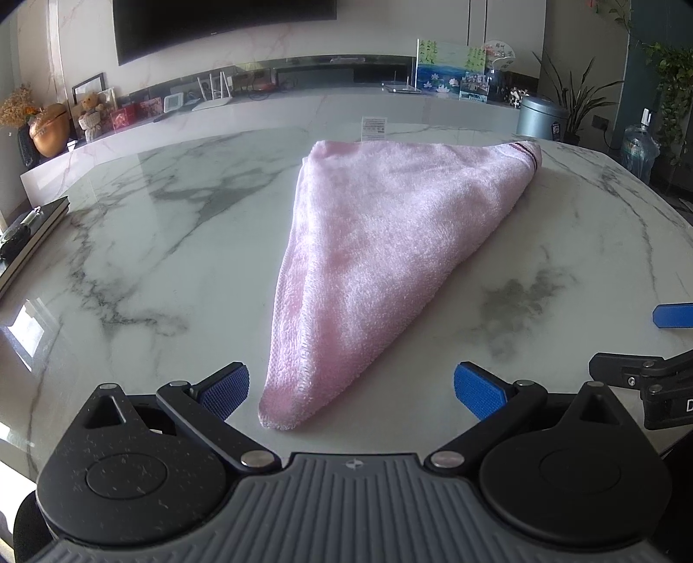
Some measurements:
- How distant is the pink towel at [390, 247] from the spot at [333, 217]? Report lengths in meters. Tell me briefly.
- That's roughly 0.052 m.
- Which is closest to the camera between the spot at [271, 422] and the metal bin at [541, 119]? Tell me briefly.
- The spot at [271, 422].
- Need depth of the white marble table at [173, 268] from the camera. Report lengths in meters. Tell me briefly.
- Maybe 0.228 m.
